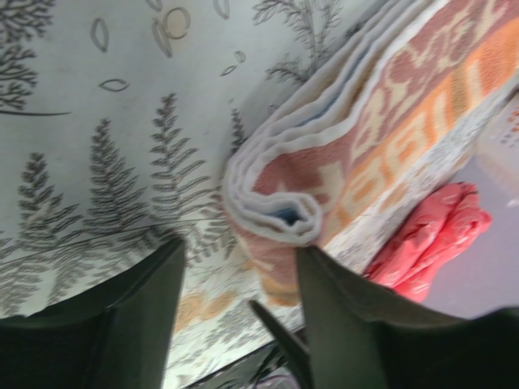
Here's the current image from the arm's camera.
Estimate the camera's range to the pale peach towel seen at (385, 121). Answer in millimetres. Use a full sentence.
The distance between the camera and the pale peach towel seen at (385, 121) comes out to 180mm.
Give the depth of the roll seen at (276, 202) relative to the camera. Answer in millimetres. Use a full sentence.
The estimated depth of the roll seen at (276, 202) from the camera is 134mm.
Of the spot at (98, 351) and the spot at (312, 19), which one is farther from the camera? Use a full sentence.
Measured from the camera, the farther of the spot at (312, 19) and the spot at (98, 351) is the spot at (312, 19).
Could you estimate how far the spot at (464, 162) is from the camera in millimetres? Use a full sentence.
In this image, the depth of the spot at (464, 162) is roughly 662mm.
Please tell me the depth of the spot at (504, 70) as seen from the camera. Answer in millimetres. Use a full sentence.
The distance from the camera to the spot at (504, 70) is 232mm.
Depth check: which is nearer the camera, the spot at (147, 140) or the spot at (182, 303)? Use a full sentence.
In this photo, of the spot at (147, 140) and the spot at (182, 303), the one closer to the camera is the spot at (147, 140).
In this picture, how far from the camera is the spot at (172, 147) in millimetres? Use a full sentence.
Seen from the camera, the spot at (172, 147) lies at a depth of 110mm.
